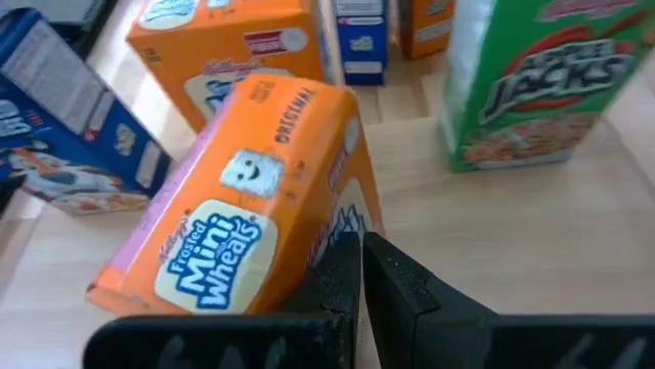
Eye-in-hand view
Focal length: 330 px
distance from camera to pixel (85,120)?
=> ~17.2 cm
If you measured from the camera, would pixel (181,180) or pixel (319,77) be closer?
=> pixel (181,180)
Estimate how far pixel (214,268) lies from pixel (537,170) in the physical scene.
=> ~20.6 cm
